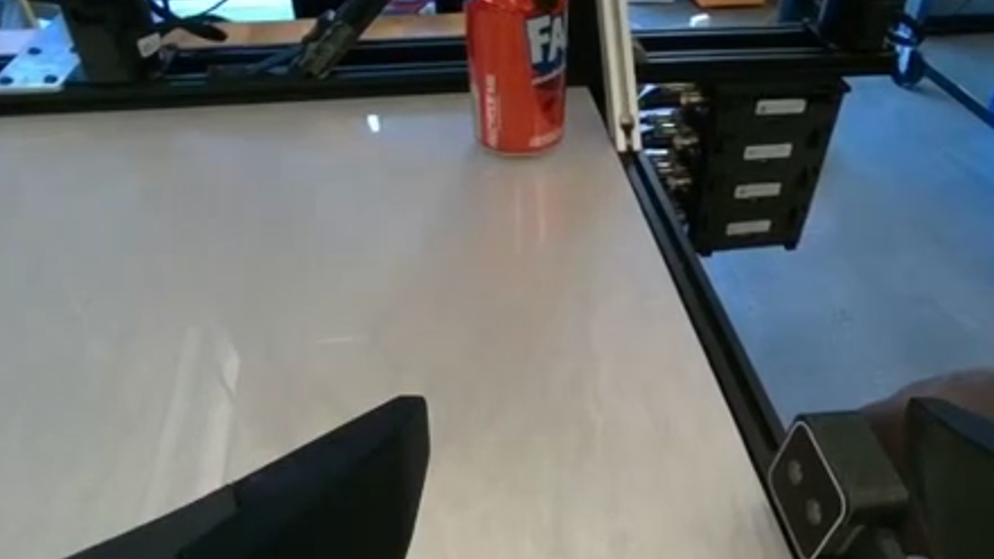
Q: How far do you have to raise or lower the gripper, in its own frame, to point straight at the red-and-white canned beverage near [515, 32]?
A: up: 6.1cm
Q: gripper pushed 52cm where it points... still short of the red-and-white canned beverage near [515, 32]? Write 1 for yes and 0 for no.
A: 0
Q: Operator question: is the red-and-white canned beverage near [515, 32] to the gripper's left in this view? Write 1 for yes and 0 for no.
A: 1
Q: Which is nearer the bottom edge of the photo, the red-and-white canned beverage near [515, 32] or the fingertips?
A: the fingertips
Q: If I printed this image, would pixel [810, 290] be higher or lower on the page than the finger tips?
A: higher
